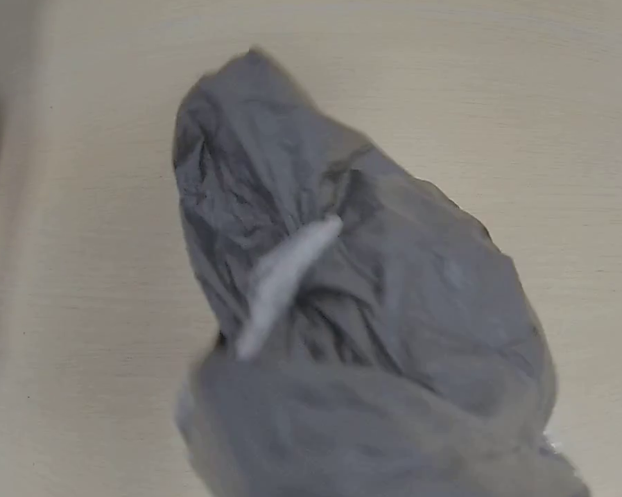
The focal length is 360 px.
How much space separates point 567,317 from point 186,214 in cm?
17.0

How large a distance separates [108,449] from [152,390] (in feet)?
0.125

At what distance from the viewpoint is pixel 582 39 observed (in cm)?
15.6

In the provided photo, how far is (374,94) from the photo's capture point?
0.531 ft

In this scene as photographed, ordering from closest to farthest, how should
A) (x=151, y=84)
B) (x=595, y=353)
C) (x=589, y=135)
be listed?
(x=595, y=353) < (x=589, y=135) < (x=151, y=84)

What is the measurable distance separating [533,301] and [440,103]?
10.0 centimetres

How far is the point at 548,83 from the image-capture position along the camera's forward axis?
151 mm

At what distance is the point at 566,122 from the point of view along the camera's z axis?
14.5cm

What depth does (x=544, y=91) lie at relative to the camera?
150 mm

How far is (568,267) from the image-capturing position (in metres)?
0.128

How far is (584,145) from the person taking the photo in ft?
0.460

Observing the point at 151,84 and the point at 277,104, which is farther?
the point at 151,84

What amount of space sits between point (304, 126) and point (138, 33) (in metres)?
0.134

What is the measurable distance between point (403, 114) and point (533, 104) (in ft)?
0.220

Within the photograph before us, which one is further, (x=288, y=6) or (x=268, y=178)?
(x=288, y=6)

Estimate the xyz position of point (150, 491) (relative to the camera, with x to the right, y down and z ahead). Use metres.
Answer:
(-0.075, 0.100, 0.135)

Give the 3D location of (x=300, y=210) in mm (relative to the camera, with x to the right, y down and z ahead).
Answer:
(-4, -15, 146)

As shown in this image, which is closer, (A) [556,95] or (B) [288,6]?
(A) [556,95]

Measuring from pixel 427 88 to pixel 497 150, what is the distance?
0.045 m

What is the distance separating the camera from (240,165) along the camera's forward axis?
0.157m

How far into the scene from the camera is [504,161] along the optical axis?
0.144 metres

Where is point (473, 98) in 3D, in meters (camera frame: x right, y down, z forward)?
(0.074, -0.074, 0.154)

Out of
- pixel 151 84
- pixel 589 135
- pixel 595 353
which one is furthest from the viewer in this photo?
pixel 151 84
